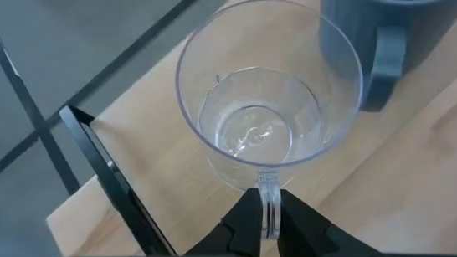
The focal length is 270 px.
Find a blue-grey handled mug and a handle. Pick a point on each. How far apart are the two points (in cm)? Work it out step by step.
Blue-grey handled mug: pixel (394, 29), depth: about 14.0 cm
Handle: pixel (391, 49), depth: about 13.8 cm
Offset across the image: about 1.2 cm
Depth offset = 14.0 - 13.8 = 0.2 cm
Straight-line distance = sqrt(offset across the image^2 + depth offset^2) = sqrt(1.2^2 + 0.2^2) = 1.2 cm
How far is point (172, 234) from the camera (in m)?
0.214
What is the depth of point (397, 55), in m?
0.137
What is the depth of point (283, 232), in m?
0.084
